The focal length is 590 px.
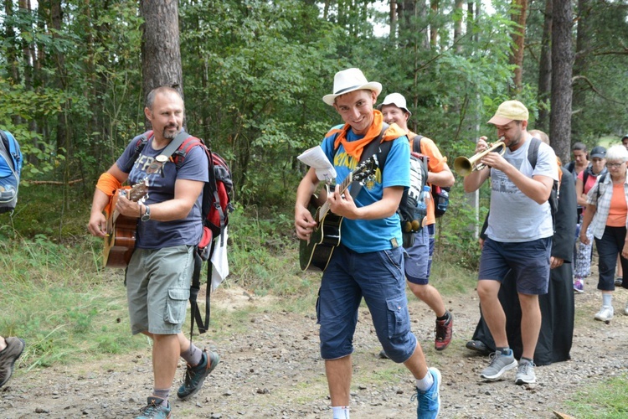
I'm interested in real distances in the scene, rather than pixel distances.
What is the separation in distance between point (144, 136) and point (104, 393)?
2001 mm

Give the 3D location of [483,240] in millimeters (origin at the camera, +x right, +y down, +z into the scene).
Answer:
(1612, 291, 5656)

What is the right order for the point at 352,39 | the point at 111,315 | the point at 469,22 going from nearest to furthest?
the point at 111,315
the point at 469,22
the point at 352,39

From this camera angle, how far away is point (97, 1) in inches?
392

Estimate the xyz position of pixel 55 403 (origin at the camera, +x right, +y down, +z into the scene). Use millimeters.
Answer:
(-1872, 1405, 4312)

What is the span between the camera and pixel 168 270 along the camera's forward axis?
370cm

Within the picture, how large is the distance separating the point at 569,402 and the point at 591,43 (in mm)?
17126

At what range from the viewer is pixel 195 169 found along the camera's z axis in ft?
12.2

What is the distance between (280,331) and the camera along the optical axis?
20.8 ft

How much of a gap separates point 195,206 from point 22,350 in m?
1.81

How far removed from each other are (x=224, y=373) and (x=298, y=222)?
215 cm

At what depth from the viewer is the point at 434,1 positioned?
9539 mm

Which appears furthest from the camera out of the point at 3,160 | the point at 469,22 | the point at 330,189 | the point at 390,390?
the point at 469,22

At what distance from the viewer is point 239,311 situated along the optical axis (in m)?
6.81

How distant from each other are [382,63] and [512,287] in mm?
5151

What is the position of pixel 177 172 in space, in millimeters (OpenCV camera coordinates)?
(-847, -232, 3703)

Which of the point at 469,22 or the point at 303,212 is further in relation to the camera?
the point at 469,22

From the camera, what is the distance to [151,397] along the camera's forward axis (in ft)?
12.4

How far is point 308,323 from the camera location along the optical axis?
6.75 m

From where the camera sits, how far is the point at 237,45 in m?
10.1

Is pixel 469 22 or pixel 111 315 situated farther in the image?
pixel 469 22

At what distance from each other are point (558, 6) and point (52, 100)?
10.1 meters

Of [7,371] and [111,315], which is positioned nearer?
[7,371]
